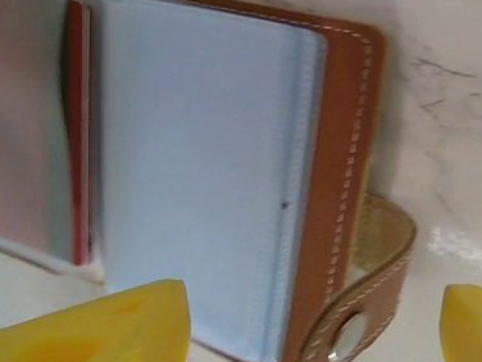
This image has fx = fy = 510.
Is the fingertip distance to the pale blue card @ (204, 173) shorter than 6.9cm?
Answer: Yes
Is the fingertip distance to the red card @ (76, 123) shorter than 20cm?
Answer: Yes
